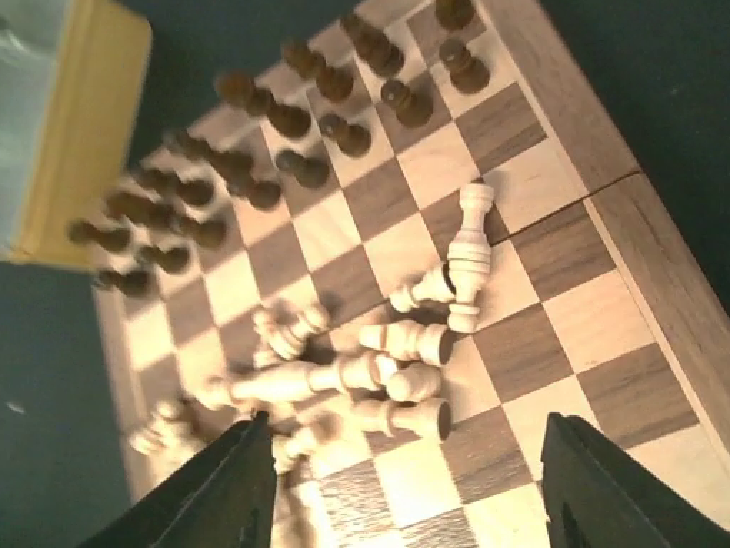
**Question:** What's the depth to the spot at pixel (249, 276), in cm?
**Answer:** 28

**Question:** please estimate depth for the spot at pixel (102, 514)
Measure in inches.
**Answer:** 14

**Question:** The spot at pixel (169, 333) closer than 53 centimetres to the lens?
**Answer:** yes

